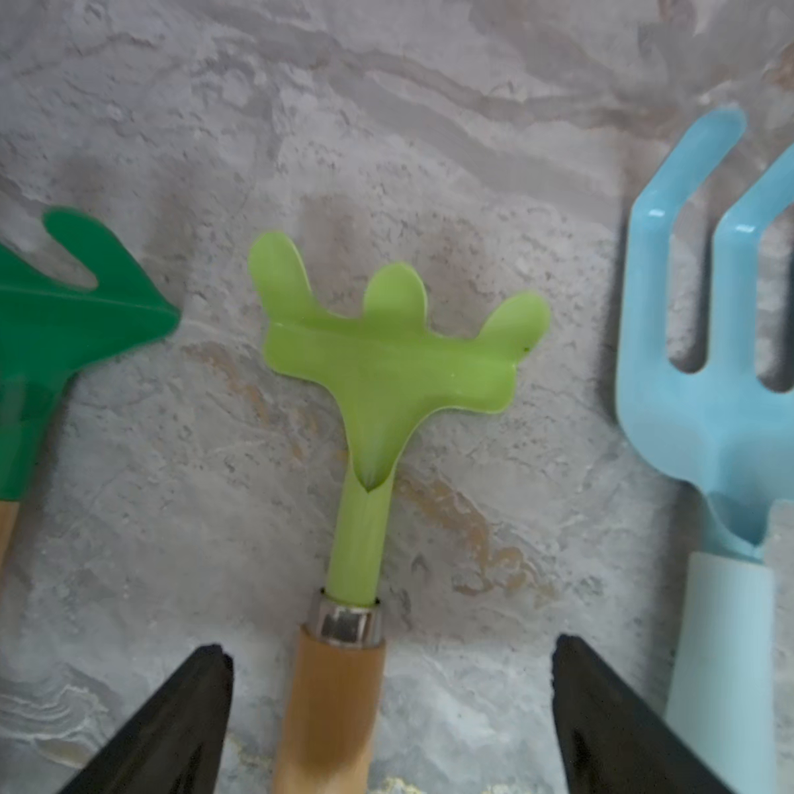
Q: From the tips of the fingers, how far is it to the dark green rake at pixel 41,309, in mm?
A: ~126mm
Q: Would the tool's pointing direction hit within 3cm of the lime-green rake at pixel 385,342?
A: no
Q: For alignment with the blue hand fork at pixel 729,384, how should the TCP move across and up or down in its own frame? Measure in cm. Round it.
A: 9cm to the right, 4cm up
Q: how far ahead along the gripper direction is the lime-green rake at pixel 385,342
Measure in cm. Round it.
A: ~5cm
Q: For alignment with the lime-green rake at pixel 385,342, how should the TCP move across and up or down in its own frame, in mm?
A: 1mm to the left, 48mm up
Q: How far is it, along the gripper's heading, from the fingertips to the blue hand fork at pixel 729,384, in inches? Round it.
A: ~2in
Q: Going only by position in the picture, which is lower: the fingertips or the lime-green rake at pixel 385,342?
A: the fingertips
